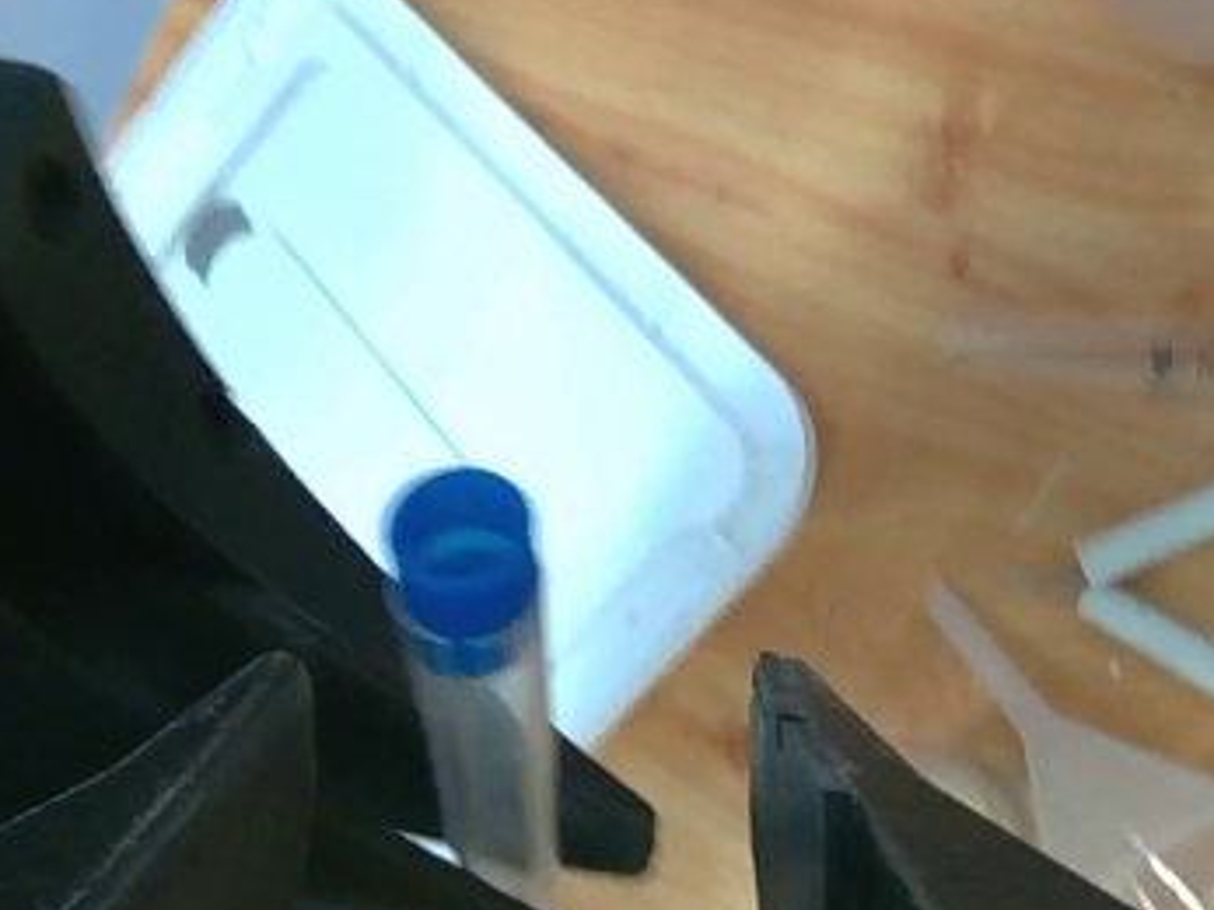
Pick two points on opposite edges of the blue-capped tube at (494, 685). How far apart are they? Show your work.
Actual span ~ 1.2 cm
Endpoints: (415, 693), (547, 681)
Apparent span = sqrt((547 - 415)**2 + (693 - 681)**2) = 133 px
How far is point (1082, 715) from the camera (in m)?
0.364
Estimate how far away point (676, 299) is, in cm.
43.3
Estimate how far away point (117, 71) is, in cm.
62.2
